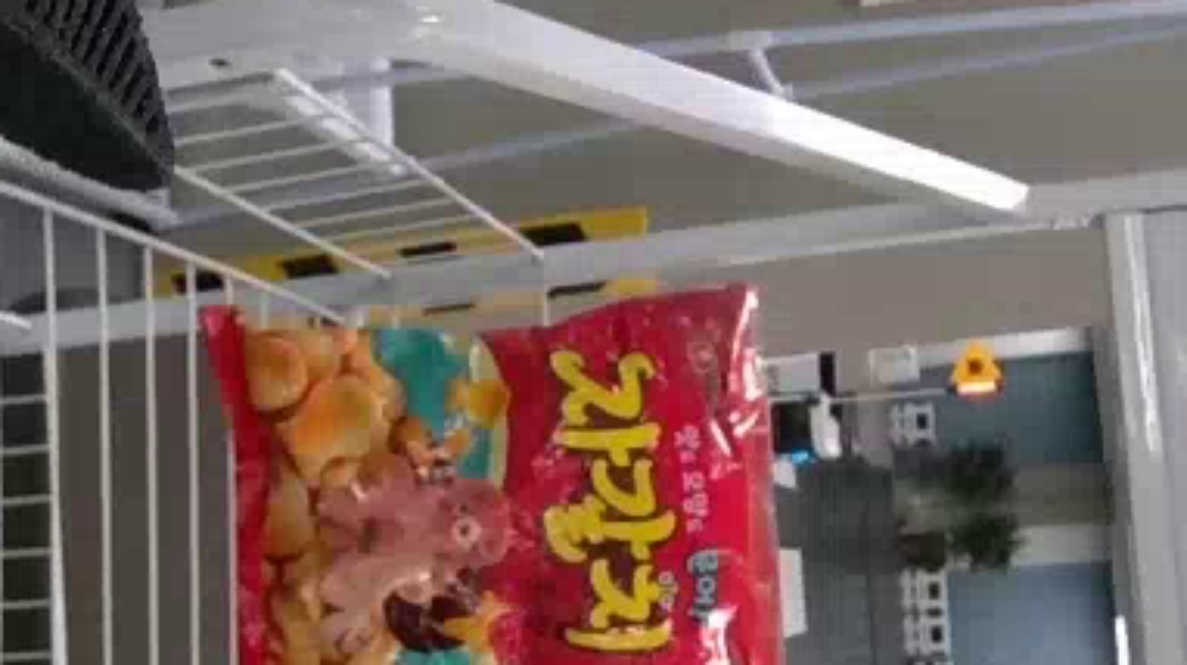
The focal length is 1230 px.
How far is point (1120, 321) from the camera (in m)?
0.493
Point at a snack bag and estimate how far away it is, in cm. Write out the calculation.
Location: (542, 498)
Opposite edges: (240, 528), (769, 473)
Size in the image = √((769 − 240)² + (528 − 473)²) = 532 px
True size ≈ 21.7 cm
Depth = focal length × true size ÷ size in the image = 1230 × 21.7 ÷ 532 = 50.2 cm
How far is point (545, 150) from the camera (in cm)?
166.5
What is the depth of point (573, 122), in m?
1.640
